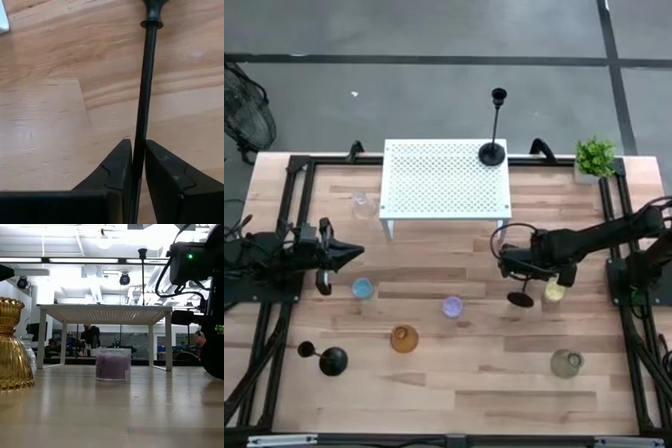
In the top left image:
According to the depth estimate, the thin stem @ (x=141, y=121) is 104 mm from the camera.
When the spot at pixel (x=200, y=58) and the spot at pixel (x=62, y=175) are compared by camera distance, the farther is the spot at pixel (x=62, y=175).
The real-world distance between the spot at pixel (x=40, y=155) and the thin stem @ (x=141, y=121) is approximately 79 mm.
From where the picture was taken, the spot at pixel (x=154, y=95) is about 124 mm away.
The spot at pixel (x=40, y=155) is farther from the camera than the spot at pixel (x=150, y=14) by 41 mm.
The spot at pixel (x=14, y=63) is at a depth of 136 mm.
